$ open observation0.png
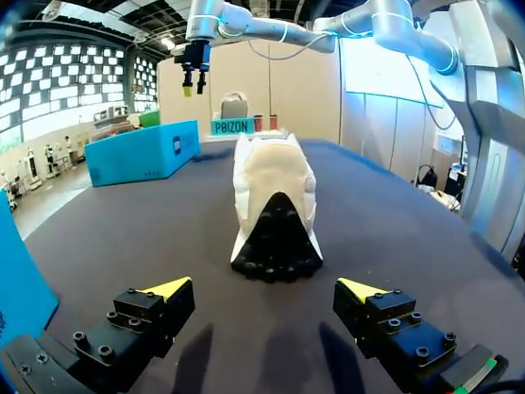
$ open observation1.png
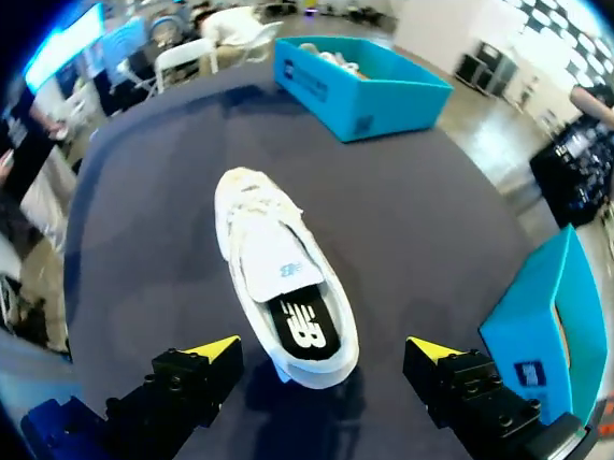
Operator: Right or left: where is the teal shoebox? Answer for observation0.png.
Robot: left
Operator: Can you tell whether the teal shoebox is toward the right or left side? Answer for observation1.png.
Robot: right
